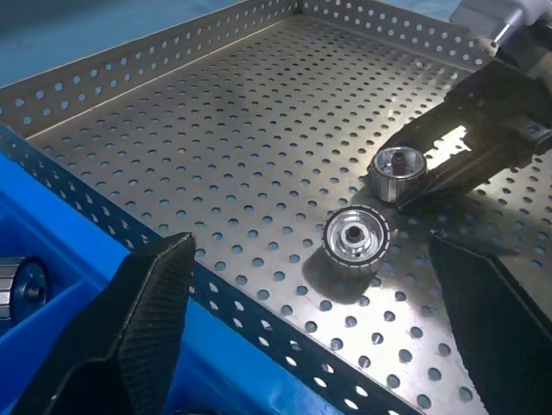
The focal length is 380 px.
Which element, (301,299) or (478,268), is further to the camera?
(301,299)

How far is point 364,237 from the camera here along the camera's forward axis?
0.687 feet

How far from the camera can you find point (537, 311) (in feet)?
0.209

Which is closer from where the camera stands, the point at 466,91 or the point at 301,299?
the point at 301,299

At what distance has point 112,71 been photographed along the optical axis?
0.316 meters

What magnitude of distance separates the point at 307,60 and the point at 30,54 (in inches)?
10.88

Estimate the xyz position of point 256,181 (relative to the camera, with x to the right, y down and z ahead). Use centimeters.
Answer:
(-1.4, -1.8, 26.4)

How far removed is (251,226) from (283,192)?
0.038m

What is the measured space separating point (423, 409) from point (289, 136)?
0.209 metres

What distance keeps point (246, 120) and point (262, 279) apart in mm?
157

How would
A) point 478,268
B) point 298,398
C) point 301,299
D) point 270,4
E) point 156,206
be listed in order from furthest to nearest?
1. point 270,4
2. point 156,206
3. point 301,299
4. point 298,398
5. point 478,268

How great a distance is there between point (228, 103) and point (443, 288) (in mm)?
278

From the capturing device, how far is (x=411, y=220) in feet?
0.809

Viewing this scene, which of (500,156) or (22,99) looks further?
(22,99)

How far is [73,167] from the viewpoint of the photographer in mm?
262

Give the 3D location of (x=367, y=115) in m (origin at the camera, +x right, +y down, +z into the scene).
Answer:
(0.081, -0.081, 0.337)

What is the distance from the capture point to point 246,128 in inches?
12.12

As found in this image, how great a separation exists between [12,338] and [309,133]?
0.239 meters

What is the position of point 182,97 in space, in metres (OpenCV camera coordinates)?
(-0.082, -0.097, 0.332)

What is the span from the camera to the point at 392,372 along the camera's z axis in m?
0.175

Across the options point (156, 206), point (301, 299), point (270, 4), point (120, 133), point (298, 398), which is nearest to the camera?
point (298, 398)

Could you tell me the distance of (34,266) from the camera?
167mm

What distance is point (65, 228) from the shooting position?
15.4 centimetres
